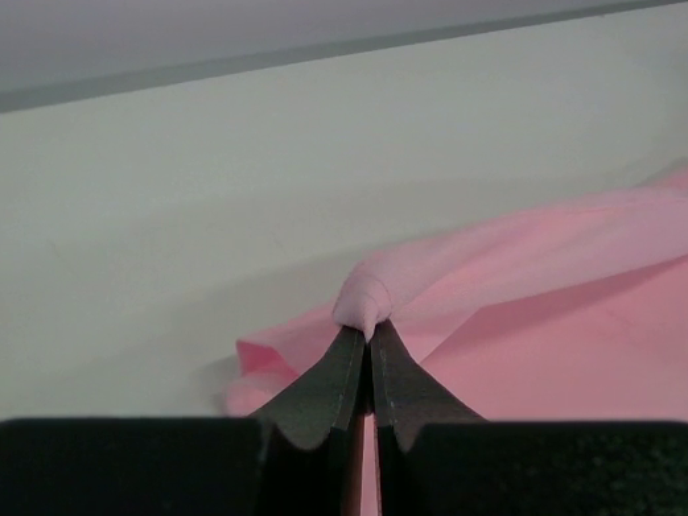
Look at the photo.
How far does the camera sit from the point at (177, 387)? Answer in millimeters. Just the number. -> 238
What's the distance to the point at (671, 162) from the camera position? Answer in millimeters. Just the number. -> 399
What is the distance between the camera and the point at (394, 349)? Answer in millimeters. Just the number. -> 114
Distance of the point at (592, 169) from the lens? Answer in millimeters. Just the number. -> 375
How distant is the point at (653, 219) from the point at (190, 90)? Answer in millimeters. Just the number. -> 298
Hey, which is nearer the camera, the point at (78, 356) or the point at (190, 90)? -> point at (78, 356)
Find the distance between the point at (653, 219) and the camera. Answer in millimeters. Just the number. -> 291
